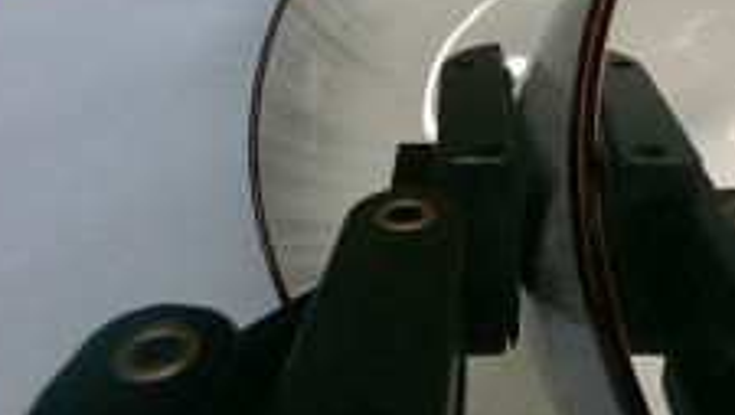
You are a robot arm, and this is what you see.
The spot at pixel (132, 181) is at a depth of 18.2 centimetres.
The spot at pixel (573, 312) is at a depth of 8.1 centimetres.
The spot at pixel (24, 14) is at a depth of 19.4 centimetres.
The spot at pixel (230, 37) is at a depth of 19.3 centimetres.
